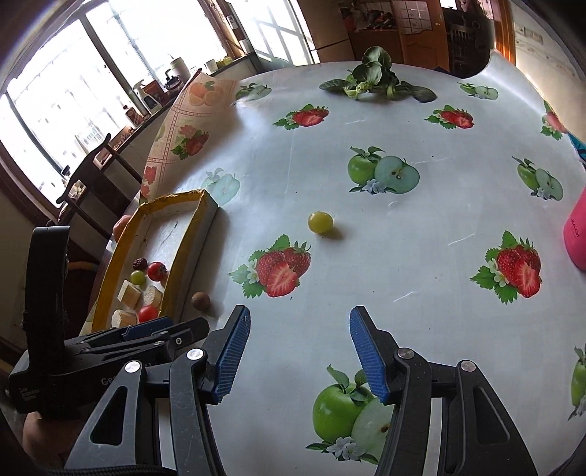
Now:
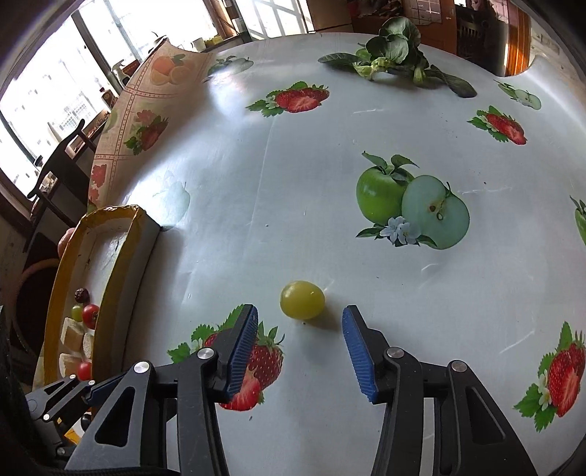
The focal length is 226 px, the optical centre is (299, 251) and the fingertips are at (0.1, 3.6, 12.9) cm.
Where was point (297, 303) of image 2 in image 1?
[317, 222]
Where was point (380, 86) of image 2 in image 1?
[363, 103]
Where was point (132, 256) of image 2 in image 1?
[201, 219]
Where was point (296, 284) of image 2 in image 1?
[316, 212]
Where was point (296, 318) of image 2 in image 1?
[317, 233]
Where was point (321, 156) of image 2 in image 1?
[326, 152]
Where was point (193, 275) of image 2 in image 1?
[249, 226]
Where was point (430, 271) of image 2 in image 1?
[394, 205]
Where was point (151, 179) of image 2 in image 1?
[201, 175]
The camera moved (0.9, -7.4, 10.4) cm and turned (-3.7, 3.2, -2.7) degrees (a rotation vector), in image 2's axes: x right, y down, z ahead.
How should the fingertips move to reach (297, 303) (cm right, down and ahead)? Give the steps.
In image 1: (317, 222)
Lens distortion: small
Without the rotation = (317, 222) rotated by (3.7, -3.2, 2.7) degrees = (306, 208)
Shift in y = 208 - 303 = -95 px
Pixels from centre = 208 - 251 = -43 px
Depth = (focal length * move down - pixels from centre * move ahead) / shift = (226 * (-7.4) - (-43) * 10.4) / (-95) = (-1672.4 - (-447.2)) / (-95) = -1225.2 / (-95) = 12.9 cm
Right of the camera = (x - centre x) * depth / focal length = (297 - 299) * 12.9 / 226 = -0.1 cm
Down from the camera = (y - centre y) * depth / focal length = (303 - 251) * 12.9 / 226 = 3.0 cm
Offset = (right, down, depth) - fingertips = (-0.1, 3.0, 12.9) - (0.1, 3.6, 12.9) = (-0.2, -0.6, 0.0) cm
Is that point where the fingertips would close? yes
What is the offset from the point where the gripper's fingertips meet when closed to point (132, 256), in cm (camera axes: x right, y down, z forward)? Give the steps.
In image 1: (201, 219)
Lens distortion: too large to triangulate
Depth ≈ 16.8 cm
Right of the camera ≈ -15.5 cm
Down from the camera ≈ 0.4 cm
Offset = (right, down, depth) - fingertips = (-15.5, 0.4, 16.8) - (0.1, 3.6, 12.9) = (-15.6, -3.2, 3.9) cm
Is that point where the fingertips would close? no
